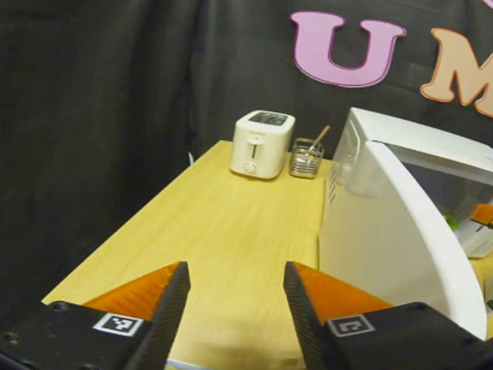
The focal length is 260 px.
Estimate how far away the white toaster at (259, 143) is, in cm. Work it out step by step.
Real span ≈ 12.8 cm
Opposite edges: (233, 138), (288, 149)
Span in the image = sqrt((288 - 233)^2 + (149 - 138)^2) = 56 px
Distance from the camera = focal length * real span / span in the image = 260 * 12.8 / 56 = 59.4 cm
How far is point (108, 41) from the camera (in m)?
0.433
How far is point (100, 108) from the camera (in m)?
0.486
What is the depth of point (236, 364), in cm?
21.4
